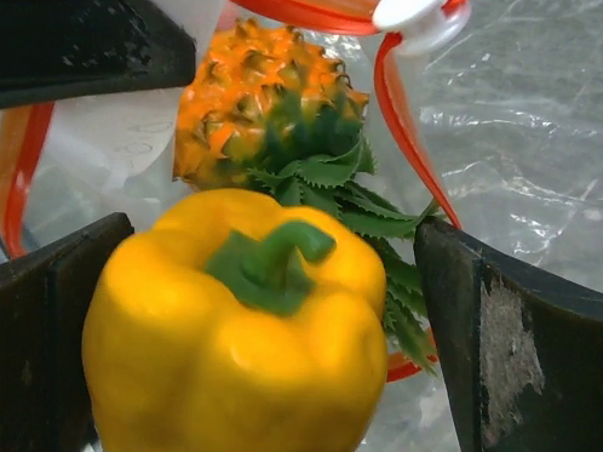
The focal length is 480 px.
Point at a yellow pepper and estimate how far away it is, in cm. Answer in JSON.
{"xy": [235, 347], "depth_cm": 8.7}
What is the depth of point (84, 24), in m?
0.11
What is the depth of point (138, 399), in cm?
9.0
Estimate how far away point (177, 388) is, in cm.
8.8
